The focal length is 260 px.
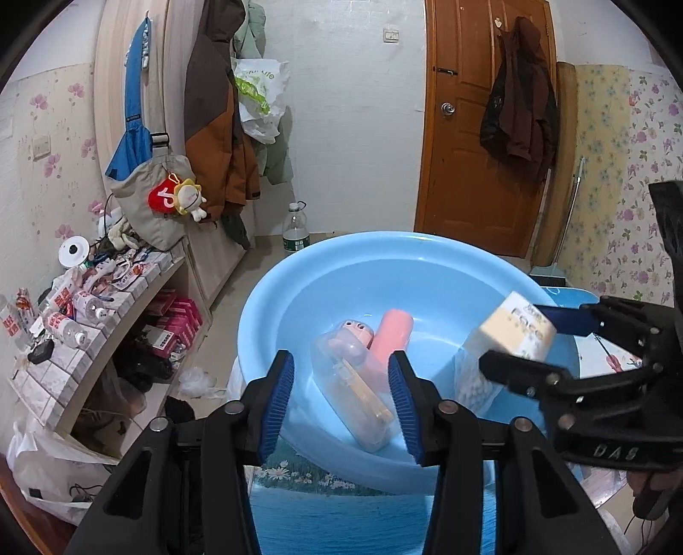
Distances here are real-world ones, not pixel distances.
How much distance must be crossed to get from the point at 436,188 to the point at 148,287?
1470mm

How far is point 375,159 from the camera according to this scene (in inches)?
51.70

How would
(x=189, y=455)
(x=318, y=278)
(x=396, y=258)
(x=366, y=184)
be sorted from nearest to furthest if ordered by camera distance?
1. (x=189, y=455)
2. (x=318, y=278)
3. (x=396, y=258)
4. (x=366, y=184)

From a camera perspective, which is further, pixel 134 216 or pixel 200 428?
pixel 134 216

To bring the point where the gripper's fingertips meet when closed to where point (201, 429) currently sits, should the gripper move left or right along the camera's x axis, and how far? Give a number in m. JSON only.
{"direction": "left", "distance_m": 0.045}

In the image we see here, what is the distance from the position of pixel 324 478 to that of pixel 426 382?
0.132 m

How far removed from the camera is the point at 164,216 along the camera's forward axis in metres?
0.657

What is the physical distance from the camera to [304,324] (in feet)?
0.757

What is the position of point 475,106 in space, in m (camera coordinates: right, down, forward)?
(0.745, -1.015, 1.049)

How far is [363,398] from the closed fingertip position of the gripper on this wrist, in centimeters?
4.9

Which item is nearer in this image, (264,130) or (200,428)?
(200,428)

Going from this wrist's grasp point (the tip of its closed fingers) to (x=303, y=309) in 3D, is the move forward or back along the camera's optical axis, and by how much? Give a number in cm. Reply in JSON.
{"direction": "forward", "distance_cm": 10.3}

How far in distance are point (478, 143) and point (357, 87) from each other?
74.5 cm

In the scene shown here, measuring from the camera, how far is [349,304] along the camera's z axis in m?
0.273

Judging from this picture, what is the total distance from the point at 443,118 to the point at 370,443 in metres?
1.511

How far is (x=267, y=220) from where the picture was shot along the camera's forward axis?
155.0cm

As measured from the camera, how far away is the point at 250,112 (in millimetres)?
719

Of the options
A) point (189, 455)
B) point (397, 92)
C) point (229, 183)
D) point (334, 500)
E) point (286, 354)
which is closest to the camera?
point (189, 455)

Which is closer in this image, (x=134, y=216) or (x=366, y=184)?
(x=134, y=216)

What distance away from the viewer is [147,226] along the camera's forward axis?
648 mm

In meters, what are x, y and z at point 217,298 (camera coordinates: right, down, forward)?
(-0.611, 0.046, 1.201)

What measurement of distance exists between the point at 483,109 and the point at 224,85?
4.300ft

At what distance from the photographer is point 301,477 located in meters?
0.158

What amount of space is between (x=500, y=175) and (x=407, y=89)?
748 millimetres

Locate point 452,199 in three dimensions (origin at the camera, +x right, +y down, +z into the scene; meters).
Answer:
(0.667, -0.537, 1.400)

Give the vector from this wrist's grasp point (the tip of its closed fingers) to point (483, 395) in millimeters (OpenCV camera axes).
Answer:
(91, 33, 9)

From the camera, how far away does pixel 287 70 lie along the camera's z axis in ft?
2.578
